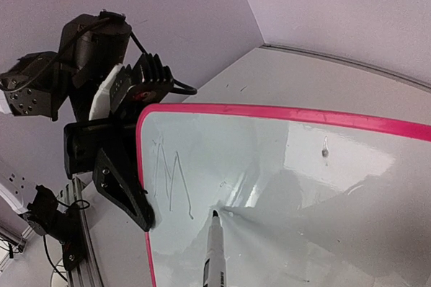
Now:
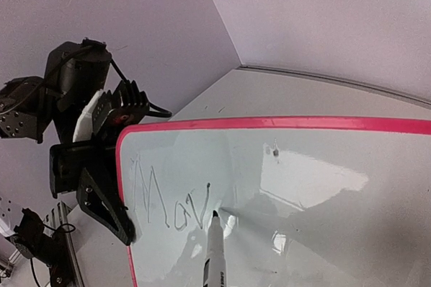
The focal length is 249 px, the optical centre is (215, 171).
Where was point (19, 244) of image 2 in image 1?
[32, 222]
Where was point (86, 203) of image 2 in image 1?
[103, 185]
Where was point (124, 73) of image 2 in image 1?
[144, 46]
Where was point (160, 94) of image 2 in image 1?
[180, 69]
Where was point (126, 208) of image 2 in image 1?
[145, 192]
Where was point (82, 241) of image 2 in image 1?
[96, 218]
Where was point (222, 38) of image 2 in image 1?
[245, 15]
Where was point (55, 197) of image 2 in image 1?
[70, 177]
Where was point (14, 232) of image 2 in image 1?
[27, 209]
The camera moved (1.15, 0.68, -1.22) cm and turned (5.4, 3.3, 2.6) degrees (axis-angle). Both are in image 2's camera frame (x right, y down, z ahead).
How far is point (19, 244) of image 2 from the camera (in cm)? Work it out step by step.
Same point in image 1: (32, 222)
Lens distortion: too large to triangulate
Estimated depth ≈ 38.7 cm
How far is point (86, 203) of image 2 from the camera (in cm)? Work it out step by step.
Same point in image 1: (103, 185)
Lens distortion: too large to triangulate
Estimated depth ≈ 22.3 cm
